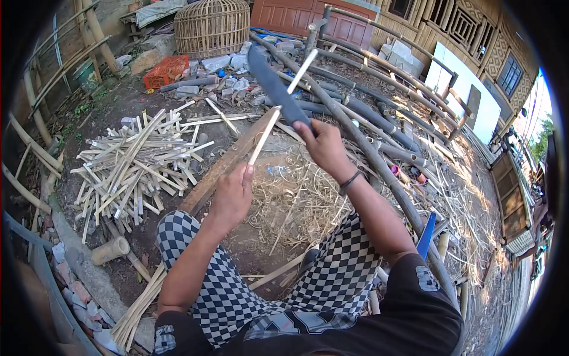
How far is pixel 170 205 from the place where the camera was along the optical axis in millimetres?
729

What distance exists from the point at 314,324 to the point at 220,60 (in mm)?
1891

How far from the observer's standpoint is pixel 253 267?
0.65 metres

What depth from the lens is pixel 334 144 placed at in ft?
1.11

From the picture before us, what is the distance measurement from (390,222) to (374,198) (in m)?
0.06

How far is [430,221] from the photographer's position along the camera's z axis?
67.7 cm

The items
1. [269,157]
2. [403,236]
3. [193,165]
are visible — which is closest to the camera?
[403,236]

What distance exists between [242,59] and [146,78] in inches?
35.61

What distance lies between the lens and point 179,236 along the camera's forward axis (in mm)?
345

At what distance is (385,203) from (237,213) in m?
0.29

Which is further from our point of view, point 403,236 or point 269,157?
point 269,157

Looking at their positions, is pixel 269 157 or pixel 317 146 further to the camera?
pixel 269 157

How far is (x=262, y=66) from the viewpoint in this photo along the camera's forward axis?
4.639 feet

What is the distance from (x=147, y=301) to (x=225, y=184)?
0.62 m

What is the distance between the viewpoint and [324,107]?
1.13 meters

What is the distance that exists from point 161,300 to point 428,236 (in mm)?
1065

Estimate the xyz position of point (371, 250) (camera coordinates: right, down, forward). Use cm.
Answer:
(21.6, 18.2, 37.7)

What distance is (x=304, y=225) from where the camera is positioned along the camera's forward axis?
0.74 meters

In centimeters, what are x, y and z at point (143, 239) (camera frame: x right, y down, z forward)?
(-63.2, 29.2, 61.5)

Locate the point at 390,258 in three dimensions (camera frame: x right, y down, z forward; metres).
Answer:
(0.238, 0.183, 0.318)

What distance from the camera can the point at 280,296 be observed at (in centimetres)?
58.8

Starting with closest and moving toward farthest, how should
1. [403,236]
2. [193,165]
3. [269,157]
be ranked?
[403,236] → [193,165] → [269,157]
